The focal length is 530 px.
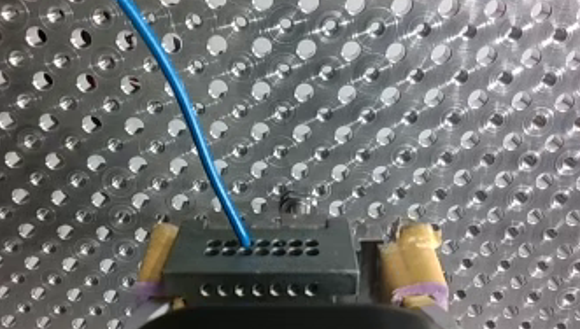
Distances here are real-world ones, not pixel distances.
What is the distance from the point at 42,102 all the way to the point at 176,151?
6.4cm

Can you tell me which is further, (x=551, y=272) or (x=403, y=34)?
(x=551, y=272)

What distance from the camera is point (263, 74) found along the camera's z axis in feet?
0.786

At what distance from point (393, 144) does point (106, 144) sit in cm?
13.8

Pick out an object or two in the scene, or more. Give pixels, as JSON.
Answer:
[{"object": "black connector", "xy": [263, 259]}]

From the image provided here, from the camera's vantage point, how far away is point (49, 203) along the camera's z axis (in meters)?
0.266

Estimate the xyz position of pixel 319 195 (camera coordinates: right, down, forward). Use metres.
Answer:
(0.015, 0.015, 0.264)

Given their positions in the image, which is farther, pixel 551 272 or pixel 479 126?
pixel 551 272

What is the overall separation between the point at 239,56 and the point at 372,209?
0.101 m

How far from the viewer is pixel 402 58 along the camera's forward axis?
0.236 m

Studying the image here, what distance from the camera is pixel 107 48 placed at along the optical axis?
23.5 centimetres

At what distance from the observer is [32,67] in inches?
9.39

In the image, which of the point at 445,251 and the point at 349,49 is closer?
the point at 349,49

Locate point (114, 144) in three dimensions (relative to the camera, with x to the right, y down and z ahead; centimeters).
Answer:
(-8.4, -1.0, 25.4)

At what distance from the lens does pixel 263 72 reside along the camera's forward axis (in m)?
0.239

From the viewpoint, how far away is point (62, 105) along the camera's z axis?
246 millimetres

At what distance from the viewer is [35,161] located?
257mm

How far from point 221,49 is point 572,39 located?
15.4cm
